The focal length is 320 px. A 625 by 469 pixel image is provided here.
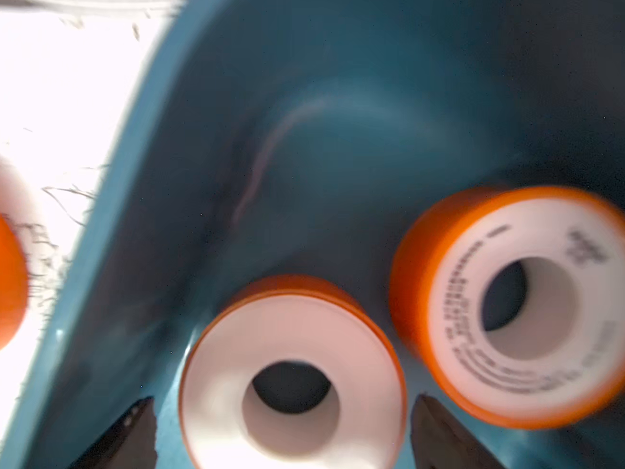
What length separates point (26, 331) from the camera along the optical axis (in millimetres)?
121

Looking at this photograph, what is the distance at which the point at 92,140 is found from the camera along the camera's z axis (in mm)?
114

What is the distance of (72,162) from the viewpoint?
11.5cm

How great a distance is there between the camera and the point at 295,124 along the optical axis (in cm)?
11.4

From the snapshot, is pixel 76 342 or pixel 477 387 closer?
pixel 76 342

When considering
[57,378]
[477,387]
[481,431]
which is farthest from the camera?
[481,431]

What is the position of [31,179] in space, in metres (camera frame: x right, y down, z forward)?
(-0.108, -0.020, 0.114)

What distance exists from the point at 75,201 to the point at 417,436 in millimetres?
140

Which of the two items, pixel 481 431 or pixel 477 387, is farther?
pixel 481 431

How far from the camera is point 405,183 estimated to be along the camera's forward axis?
121 millimetres

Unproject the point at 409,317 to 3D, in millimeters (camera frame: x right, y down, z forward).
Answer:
(31, 25, 108)

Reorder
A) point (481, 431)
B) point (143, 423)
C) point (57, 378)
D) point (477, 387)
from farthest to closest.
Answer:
point (481, 431), point (477, 387), point (143, 423), point (57, 378)

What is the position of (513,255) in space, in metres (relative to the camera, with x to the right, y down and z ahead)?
(0.059, 0.006, 0.101)

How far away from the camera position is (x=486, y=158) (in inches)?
4.79

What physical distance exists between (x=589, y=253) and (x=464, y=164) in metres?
0.044

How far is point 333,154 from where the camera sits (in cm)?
11.7

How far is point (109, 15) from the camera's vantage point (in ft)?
0.362

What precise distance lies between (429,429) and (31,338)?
0.488ft

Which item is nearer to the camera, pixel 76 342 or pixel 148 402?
pixel 76 342

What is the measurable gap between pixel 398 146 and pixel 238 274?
73 millimetres

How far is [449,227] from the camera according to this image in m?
0.101

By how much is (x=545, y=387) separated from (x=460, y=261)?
47 mm

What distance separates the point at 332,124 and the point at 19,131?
0.118m
